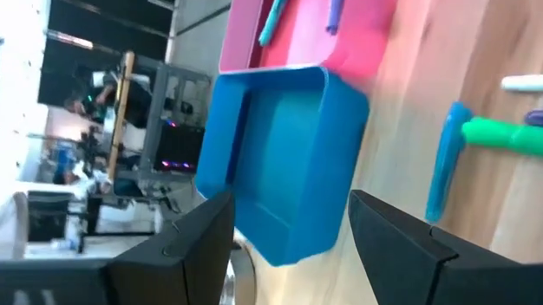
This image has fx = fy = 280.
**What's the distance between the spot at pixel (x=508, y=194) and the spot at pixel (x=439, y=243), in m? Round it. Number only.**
0.16

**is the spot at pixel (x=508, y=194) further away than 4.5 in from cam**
yes

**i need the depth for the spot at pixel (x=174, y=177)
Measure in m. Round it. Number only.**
3.29

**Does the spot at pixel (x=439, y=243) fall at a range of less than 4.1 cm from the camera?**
no

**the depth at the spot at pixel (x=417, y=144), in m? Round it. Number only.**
0.23

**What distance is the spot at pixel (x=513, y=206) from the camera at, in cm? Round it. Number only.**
17

